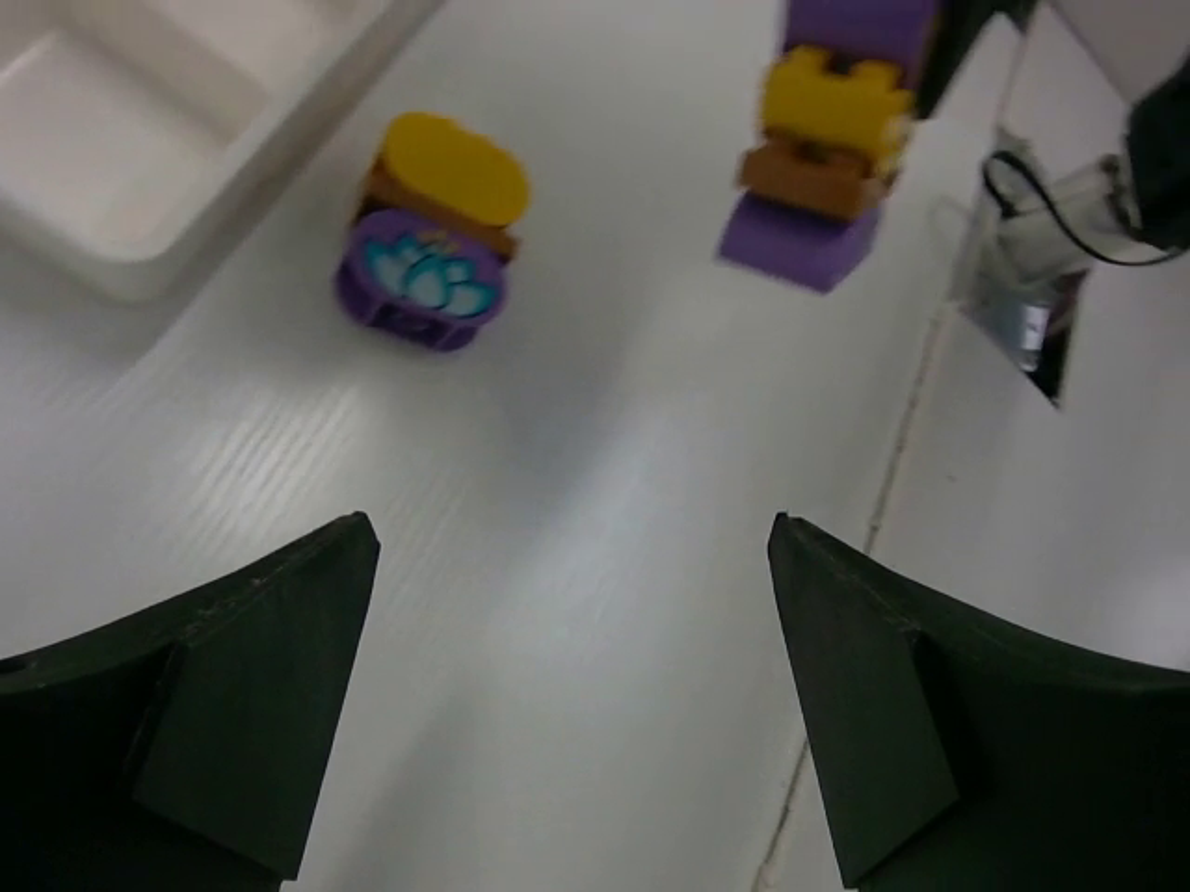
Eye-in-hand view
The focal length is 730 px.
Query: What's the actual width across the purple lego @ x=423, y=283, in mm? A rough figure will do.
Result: I'd say 61 mm.
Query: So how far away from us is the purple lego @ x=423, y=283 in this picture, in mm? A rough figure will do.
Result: Around 279 mm.
